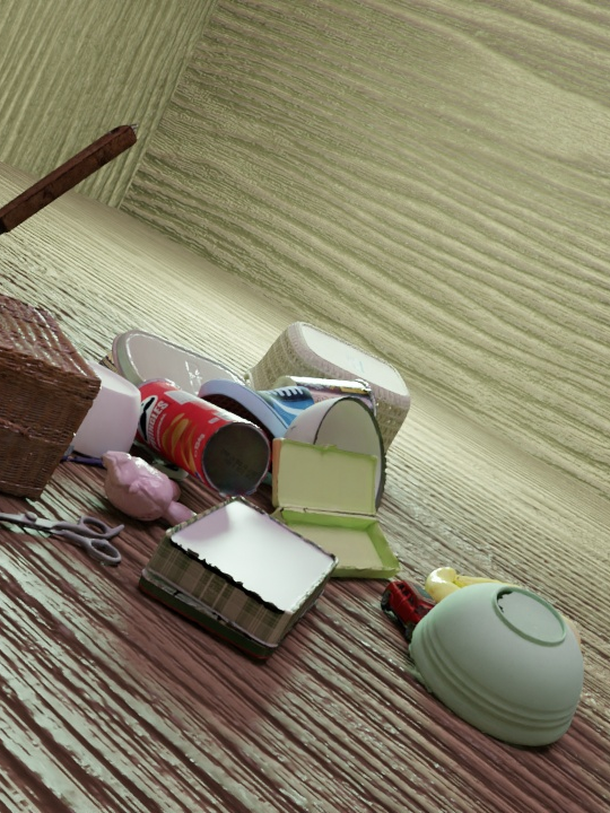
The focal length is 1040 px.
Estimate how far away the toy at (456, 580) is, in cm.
100.9
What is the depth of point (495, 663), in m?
0.832
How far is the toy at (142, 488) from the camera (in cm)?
88.3
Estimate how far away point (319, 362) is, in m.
1.483
